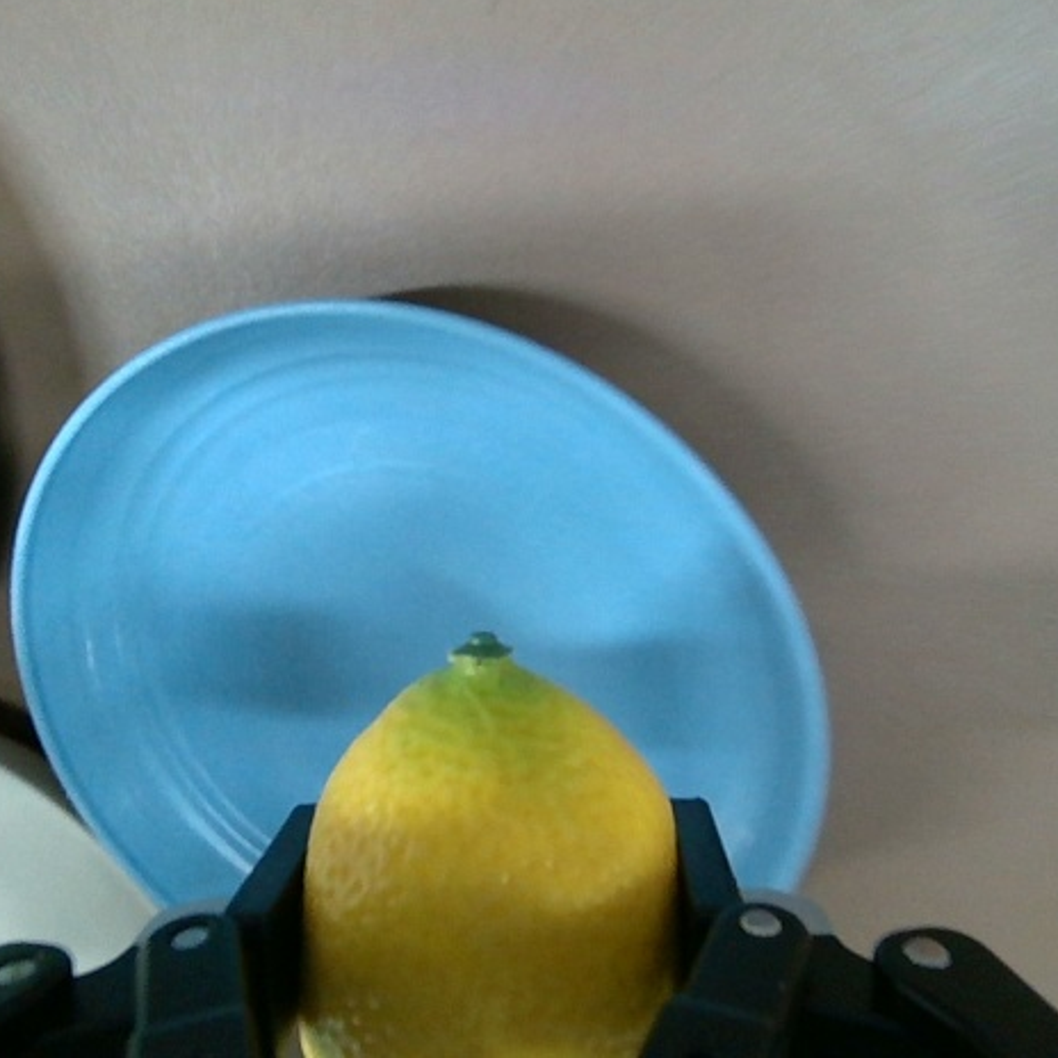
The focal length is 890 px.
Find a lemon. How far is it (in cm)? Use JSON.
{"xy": [491, 851], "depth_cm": 12.6}
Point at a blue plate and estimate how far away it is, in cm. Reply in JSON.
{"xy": [283, 511], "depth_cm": 21.6}
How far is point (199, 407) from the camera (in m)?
0.203
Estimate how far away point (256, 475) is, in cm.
21.2
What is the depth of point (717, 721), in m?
0.199
